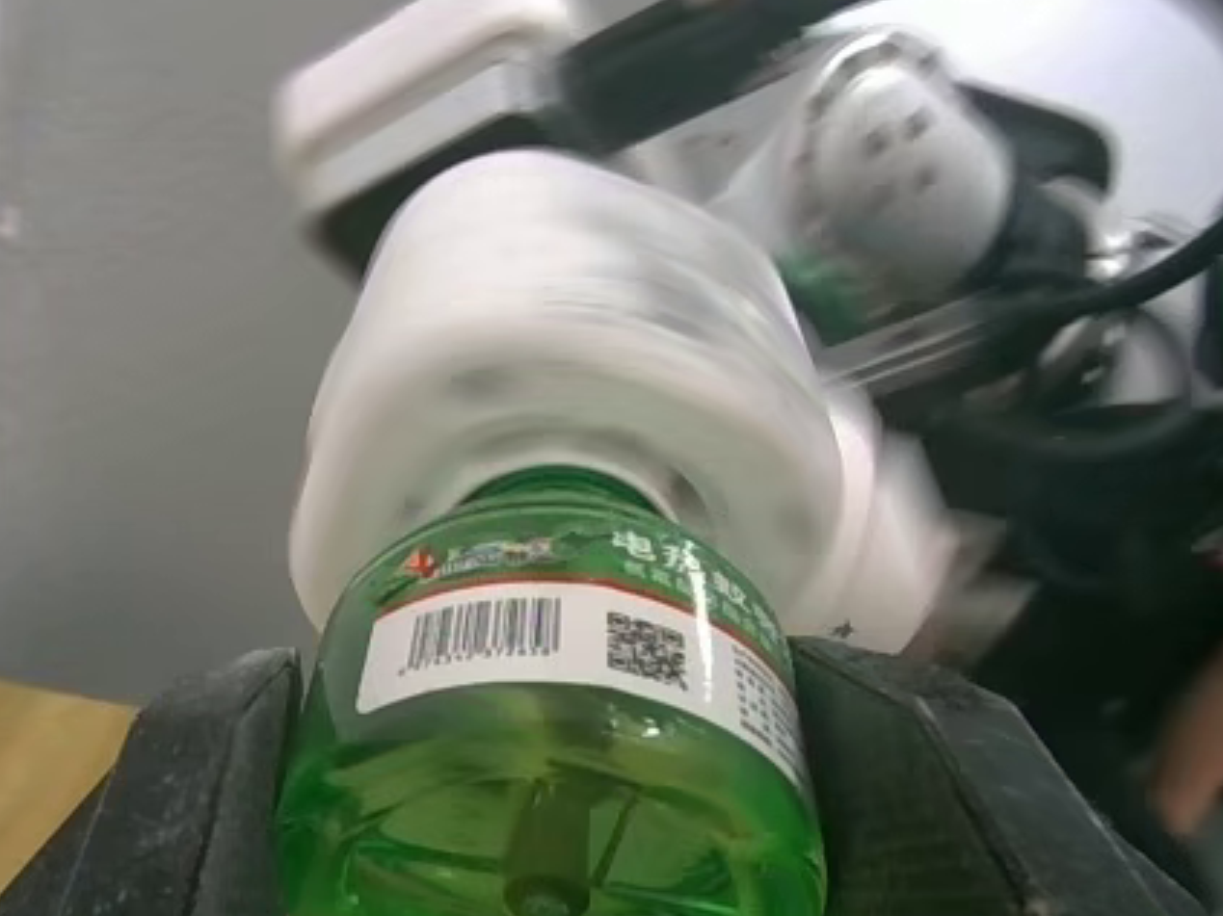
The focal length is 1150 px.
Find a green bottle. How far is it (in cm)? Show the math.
Pixel: (550, 824)
Opposite edges: (283, 805), (793, 719)
Apparent size = √((793 - 283)² + (805 - 719)²) = 517 px
Physical size ≈ 3.7 cm
Depth = focal length · physical size / apparent size = 1150 · 3.7 / 517 = 8.2 cm
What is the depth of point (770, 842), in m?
0.079
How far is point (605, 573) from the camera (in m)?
0.082
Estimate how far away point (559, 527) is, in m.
0.087
